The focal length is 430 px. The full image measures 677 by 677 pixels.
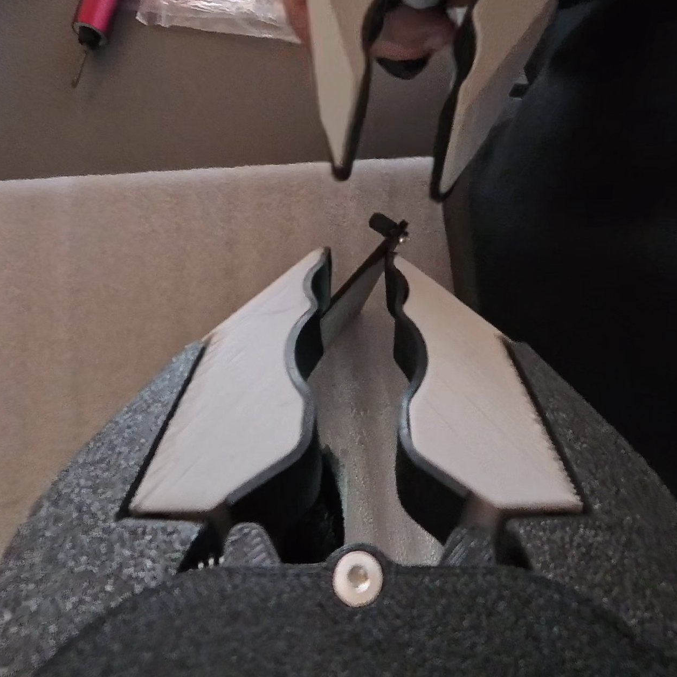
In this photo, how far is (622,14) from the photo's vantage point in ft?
0.571

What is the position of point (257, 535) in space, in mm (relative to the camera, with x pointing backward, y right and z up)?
(-63, -11, -26)

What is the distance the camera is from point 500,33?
10.9cm

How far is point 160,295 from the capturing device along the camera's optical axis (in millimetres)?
262

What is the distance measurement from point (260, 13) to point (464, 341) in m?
0.302

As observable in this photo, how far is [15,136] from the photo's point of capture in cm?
27.1

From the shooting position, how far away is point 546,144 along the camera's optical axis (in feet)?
0.711

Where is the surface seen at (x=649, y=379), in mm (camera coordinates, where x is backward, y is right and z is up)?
(-177, 131, -15)

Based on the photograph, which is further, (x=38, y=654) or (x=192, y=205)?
(x=192, y=205)

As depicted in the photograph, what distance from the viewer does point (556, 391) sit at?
3.22 inches

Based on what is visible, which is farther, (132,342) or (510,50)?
(132,342)

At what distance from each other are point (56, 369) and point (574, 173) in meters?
0.298

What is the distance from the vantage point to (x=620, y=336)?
18.8cm

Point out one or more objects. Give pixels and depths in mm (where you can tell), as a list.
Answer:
- white foam sheet [127, 284]: 262 mm
- thin black plate [353, 292]

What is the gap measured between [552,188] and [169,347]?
23.0cm

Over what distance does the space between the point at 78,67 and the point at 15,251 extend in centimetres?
12.5

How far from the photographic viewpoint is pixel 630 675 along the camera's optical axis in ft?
0.152

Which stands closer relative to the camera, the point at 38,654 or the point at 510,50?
the point at 38,654
